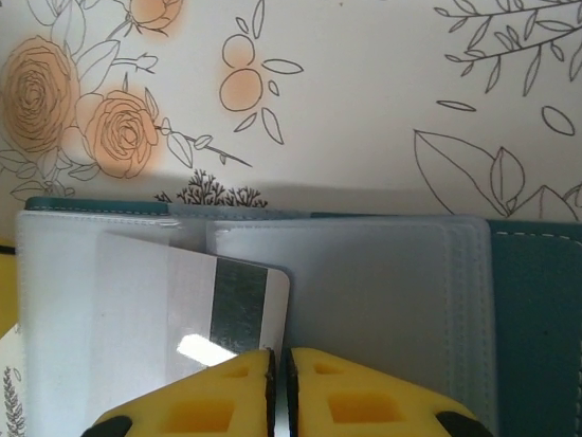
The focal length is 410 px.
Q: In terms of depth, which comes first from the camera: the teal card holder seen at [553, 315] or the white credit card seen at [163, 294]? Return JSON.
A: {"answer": "teal card holder"}
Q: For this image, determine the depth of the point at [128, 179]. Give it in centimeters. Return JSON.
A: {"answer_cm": 12.3}
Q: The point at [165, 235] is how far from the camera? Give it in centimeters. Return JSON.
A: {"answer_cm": 10.7}
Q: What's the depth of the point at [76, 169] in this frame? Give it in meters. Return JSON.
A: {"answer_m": 0.131}
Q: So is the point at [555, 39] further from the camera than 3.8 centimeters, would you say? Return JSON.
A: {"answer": true}
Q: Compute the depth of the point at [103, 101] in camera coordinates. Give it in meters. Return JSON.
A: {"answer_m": 0.125}
